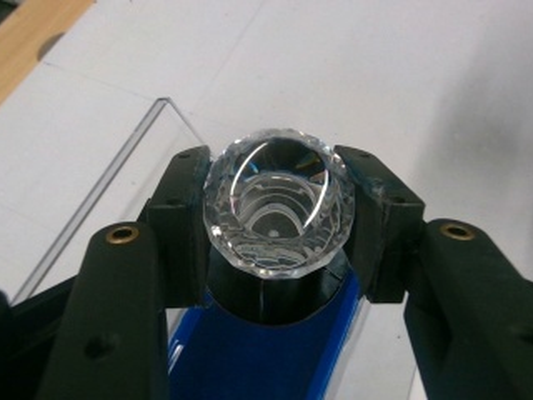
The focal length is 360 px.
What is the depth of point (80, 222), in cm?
24.2
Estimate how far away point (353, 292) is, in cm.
19.5
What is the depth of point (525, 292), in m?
0.060
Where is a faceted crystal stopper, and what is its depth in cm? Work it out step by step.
Pixel: (278, 187)
Edge pixels: (278, 130), (278, 277)
Apparent size = 277 - 130 = 147 px
Physical size ≈ 4.0 cm
Depth = focal length · physical size / apparent size = 360 · 4.0 / 147 = 9.8 cm
